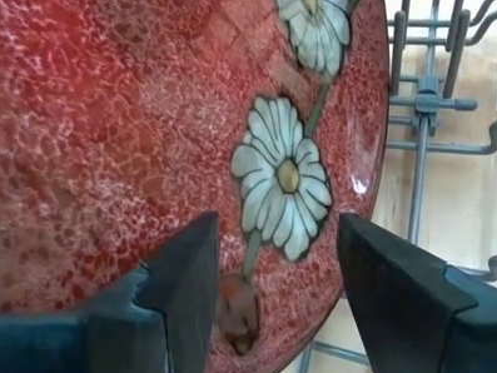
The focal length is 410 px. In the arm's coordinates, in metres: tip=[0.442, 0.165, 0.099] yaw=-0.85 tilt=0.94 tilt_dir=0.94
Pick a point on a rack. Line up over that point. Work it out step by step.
Rack: at (432, 98)
Where the gripper would land: (305, 274)
Error right in the image ≈ 0.069 m
Error up in the image ≈ 0.098 m
Image right, in the arm's axes = (cos(yaw), sin(yaw)) = (cos(-0.85), sin(-0.85)) = (0.660, -0.751)
Image up, in the arm's axes = (-sin(yaw), cos(yaw)) = (0.751, 0.660)
Move = error right × image right + error up × image up = 0.069 × (0.660, -0.751) + 0.098 × (0.751, 0.660) = (0.119, 0.013) m
New position = tip + move = (0.442, 0.165) + (0.119, 0.013) = (0.561, 0.178) m
Length of the move = √(0.119² + 0.013²) = 0.120 m
Lined up to begin with (within 0.02 m)? 0.120 ≥ 0.02, so no
